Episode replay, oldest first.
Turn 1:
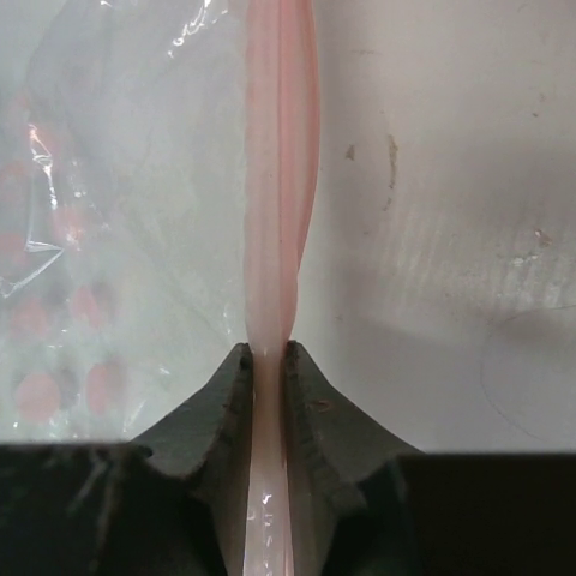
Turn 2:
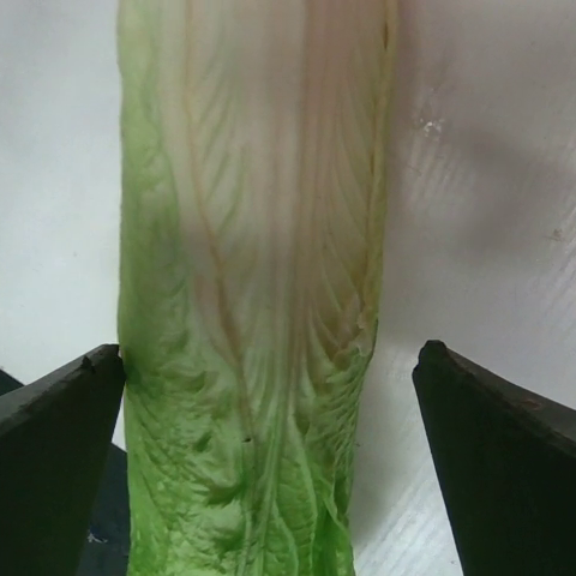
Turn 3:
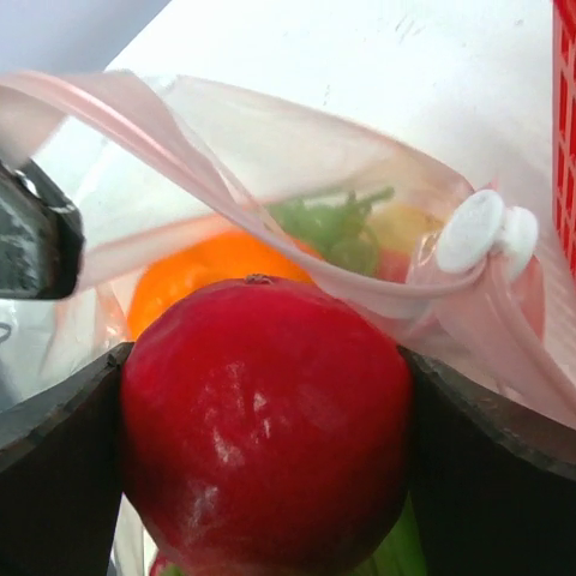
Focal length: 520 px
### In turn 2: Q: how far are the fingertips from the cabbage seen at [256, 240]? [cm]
Approximately 4.0cm.

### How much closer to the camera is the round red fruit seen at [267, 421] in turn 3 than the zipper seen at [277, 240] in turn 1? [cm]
10.9cm.

